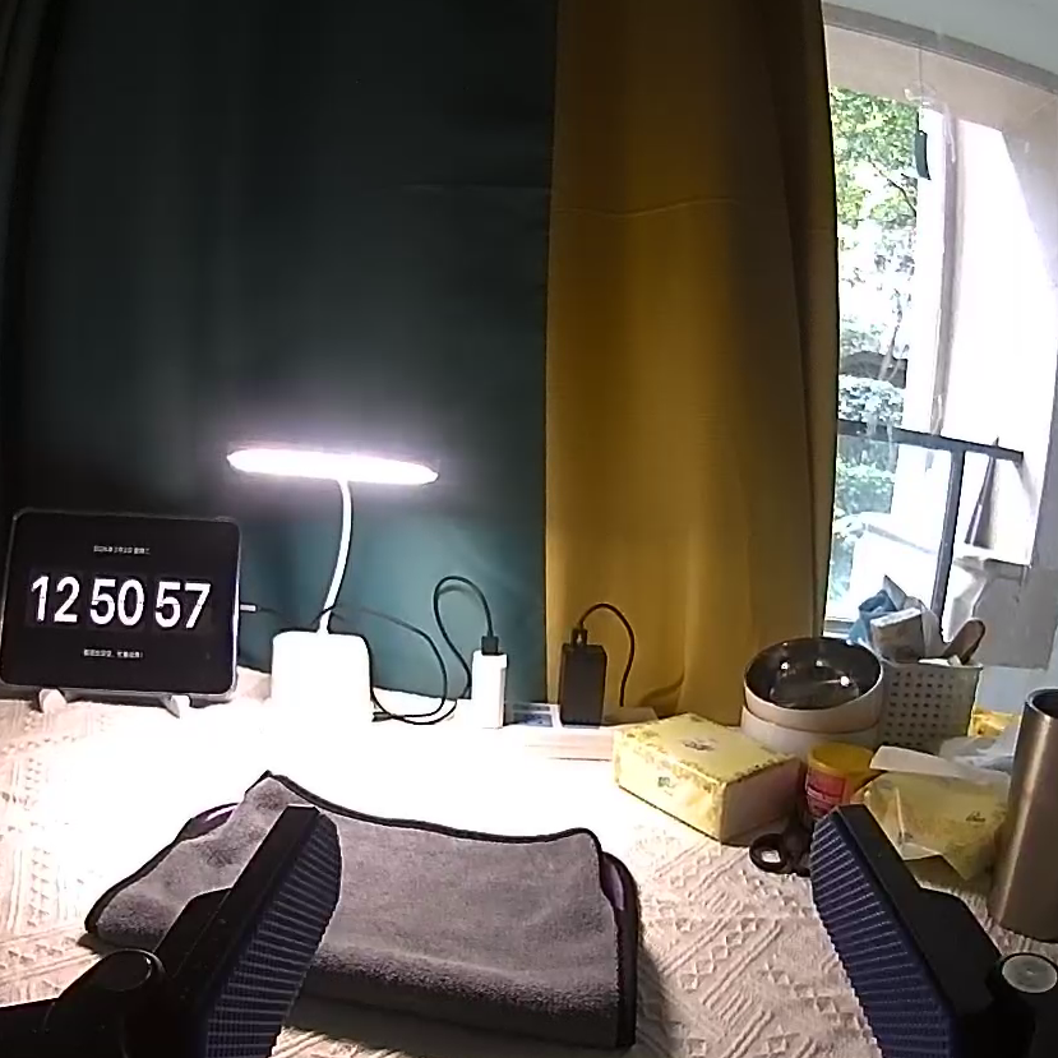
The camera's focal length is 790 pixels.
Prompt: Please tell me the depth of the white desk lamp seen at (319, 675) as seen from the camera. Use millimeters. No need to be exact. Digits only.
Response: 701

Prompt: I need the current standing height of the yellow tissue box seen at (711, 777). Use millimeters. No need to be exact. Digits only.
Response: 52

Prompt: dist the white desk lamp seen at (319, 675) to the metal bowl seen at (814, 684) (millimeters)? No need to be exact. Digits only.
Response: 448

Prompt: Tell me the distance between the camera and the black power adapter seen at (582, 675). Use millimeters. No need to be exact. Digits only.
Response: 700

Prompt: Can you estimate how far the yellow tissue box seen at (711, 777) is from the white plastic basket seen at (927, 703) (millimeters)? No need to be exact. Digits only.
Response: 230

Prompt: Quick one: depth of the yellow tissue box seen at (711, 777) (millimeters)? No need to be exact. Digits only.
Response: 561

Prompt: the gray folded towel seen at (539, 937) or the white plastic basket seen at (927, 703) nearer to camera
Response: gray folded towel

